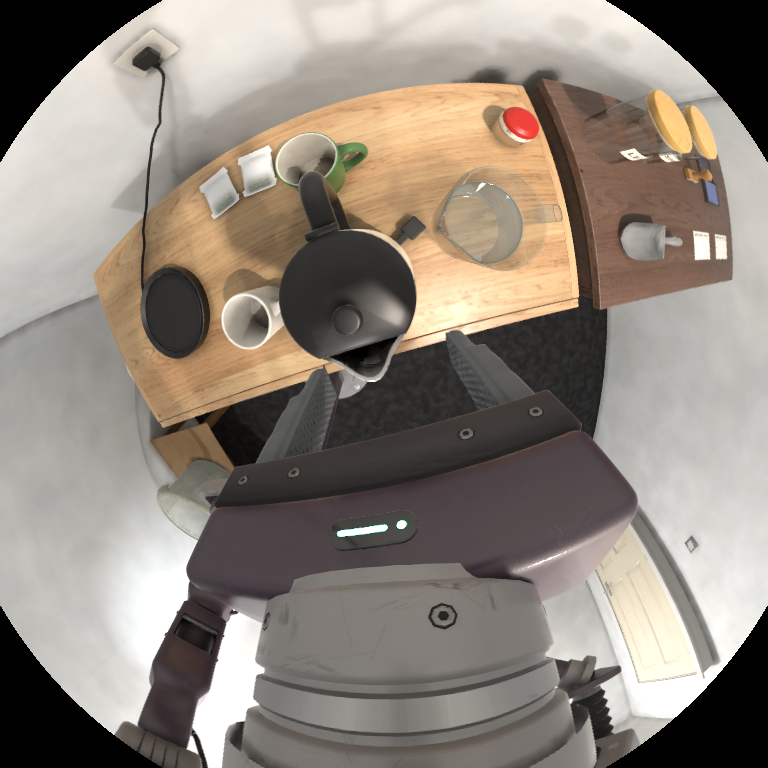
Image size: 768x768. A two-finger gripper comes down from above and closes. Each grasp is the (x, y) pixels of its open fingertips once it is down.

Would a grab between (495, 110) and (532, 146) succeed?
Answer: Yes

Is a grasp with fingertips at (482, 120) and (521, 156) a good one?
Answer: No

